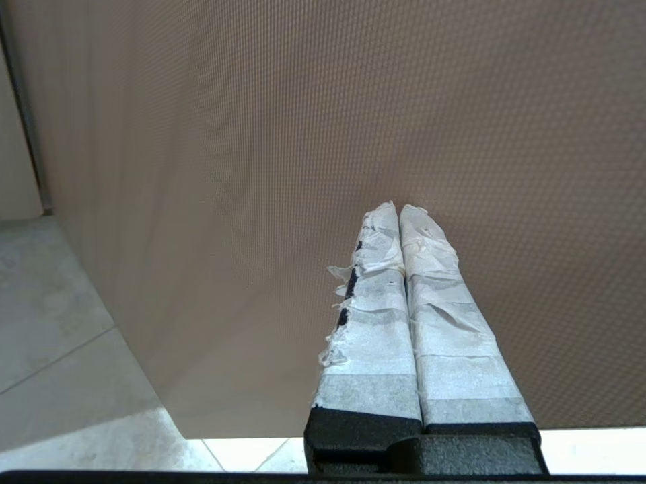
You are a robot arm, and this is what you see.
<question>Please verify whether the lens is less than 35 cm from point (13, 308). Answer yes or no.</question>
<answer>no</answer>
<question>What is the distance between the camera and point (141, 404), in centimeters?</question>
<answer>73 cm</answer>
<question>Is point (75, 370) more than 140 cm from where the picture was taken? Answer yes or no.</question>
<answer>no</answer>
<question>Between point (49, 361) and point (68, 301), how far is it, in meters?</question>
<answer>0.10 m</answer>
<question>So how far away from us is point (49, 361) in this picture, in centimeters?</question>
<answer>70 cm</answer>
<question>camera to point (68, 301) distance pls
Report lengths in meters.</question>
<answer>0.74 m</answer>
